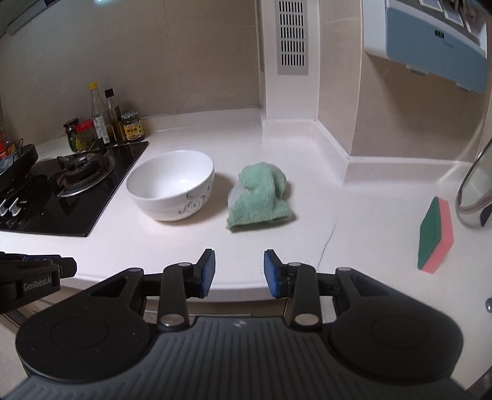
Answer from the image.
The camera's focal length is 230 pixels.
what depth is the bowl at (171, 184) at
Give it in mm. Roughly is fine. Digits only. -> 462
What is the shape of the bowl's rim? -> Round
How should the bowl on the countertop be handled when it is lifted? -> Grip it gently but securely by the rim and keep it level, as it may be breakable.
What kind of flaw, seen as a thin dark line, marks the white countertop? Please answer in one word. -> Crack
Check whether the cloth at (261, 197) measures more than 50 millimeters from side to side. -> Yes
